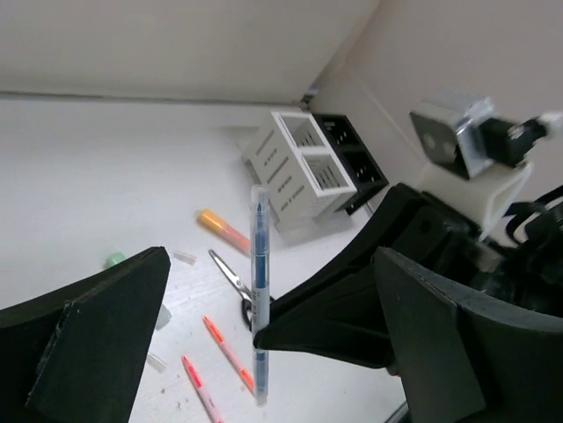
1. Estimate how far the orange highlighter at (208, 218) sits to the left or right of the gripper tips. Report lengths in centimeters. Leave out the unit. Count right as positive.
-12.0
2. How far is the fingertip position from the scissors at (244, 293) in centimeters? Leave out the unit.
42.2
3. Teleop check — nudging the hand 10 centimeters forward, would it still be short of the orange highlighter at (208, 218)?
yes
